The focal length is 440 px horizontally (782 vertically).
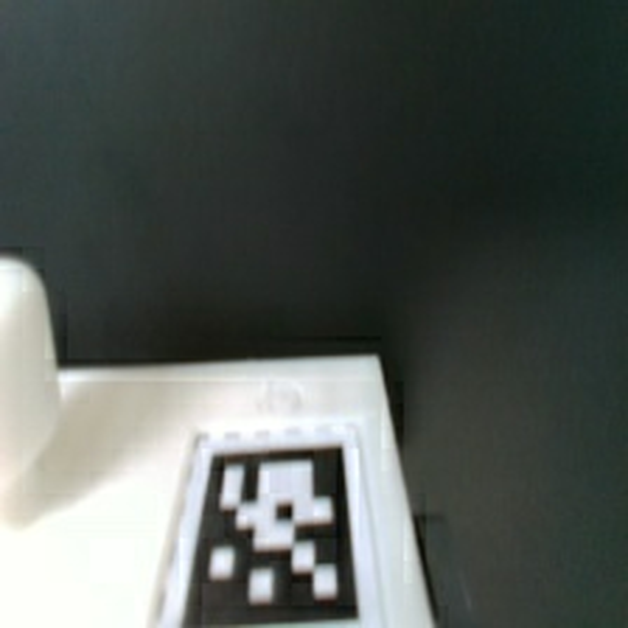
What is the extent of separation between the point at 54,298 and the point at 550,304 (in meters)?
0.100

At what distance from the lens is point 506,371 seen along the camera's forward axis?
9.4 centimetres

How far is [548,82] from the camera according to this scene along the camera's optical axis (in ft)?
0.270

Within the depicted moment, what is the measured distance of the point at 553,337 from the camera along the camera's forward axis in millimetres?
93

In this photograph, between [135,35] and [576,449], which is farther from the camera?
[576,449]

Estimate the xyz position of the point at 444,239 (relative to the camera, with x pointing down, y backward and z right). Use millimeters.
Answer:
(-8, -88, 25)

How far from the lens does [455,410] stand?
3.76 inches

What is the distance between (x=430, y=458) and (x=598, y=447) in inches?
1.48

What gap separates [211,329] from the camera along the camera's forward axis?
0.090 metres

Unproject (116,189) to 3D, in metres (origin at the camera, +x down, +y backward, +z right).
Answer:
(-0.013, -0.084, -0.038)

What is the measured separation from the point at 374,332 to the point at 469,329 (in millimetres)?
20

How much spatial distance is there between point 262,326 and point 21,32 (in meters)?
0.052

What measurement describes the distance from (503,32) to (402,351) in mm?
39

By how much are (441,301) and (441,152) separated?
0.056ft

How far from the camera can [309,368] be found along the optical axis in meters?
0.087

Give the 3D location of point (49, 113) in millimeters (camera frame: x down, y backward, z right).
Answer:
(-20, -81, -49)

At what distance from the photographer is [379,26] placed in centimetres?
8.0

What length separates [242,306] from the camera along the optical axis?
0.292 feet

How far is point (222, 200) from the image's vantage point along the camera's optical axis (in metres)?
0.085
